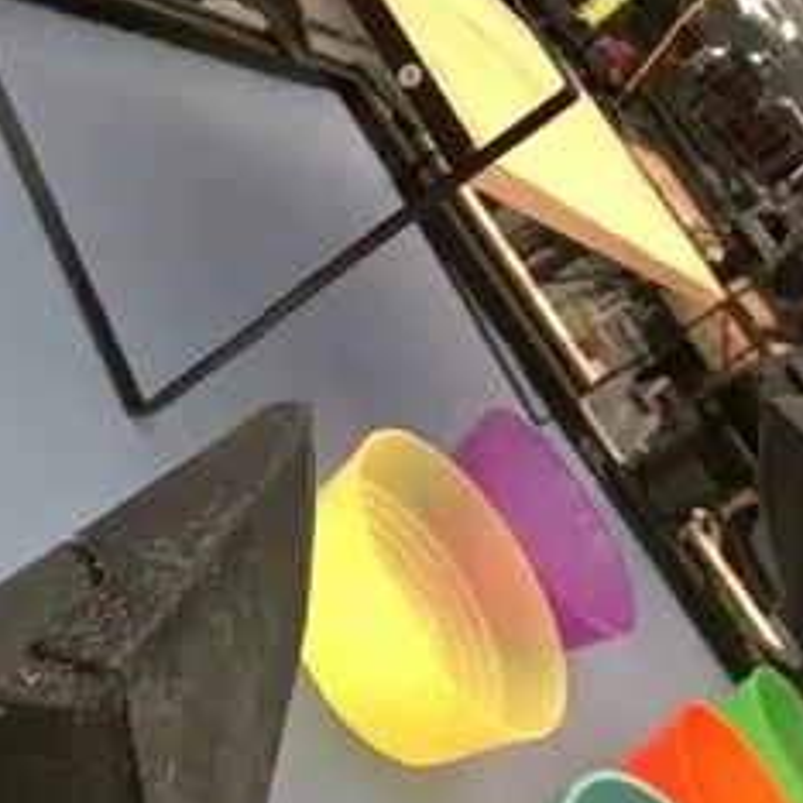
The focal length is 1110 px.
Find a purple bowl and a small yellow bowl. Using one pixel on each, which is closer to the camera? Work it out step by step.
Purple bowl: at (509, 458), depth ~ 57.2 cm
Small yellow bowl: at (403, 540), depth ~ 46.5 cm
Comparison: 46.5 < 57.2
Answer: small yellow bowl
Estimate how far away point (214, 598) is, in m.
0.07
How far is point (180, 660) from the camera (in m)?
0.07
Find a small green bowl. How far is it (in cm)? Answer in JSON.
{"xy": [766, 712], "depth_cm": 75.9}
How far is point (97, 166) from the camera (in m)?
0.49
